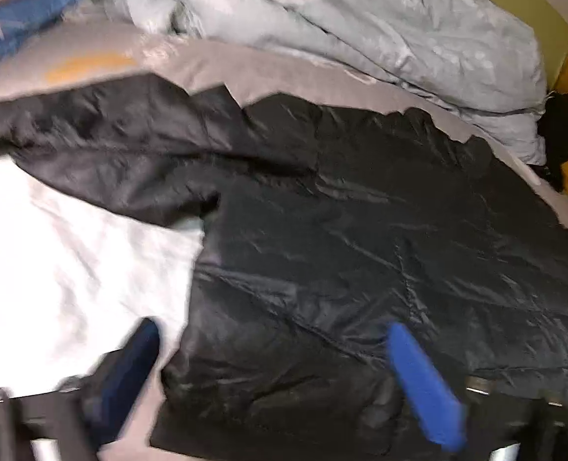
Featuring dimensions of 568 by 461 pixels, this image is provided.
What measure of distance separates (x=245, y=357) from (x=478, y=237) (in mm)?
247

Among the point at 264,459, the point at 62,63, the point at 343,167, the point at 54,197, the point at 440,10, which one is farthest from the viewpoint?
the point at 440,10

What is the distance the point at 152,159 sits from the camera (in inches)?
7.08

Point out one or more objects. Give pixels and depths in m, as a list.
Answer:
- black jacket (374, 252): 0.207 m

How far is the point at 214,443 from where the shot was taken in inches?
4.33

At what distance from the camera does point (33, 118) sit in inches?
7.81

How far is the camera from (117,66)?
33.2 cm

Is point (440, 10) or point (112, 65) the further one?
point (440, 10)

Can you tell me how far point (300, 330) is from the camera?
0.155 m

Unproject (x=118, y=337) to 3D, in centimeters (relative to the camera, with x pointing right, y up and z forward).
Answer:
(-8.6, -5.6, 13.4)

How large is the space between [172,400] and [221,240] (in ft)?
0.305

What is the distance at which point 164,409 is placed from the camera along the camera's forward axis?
116mm

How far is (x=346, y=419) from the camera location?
127 millimetres

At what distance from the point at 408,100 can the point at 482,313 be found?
464 millimetres

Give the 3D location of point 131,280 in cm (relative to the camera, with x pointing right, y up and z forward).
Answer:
(-8.7, -2.9, 15.7)

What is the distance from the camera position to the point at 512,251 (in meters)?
0.258

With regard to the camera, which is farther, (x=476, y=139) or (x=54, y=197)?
(x=476, y=139)

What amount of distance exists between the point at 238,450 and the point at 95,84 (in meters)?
0.332
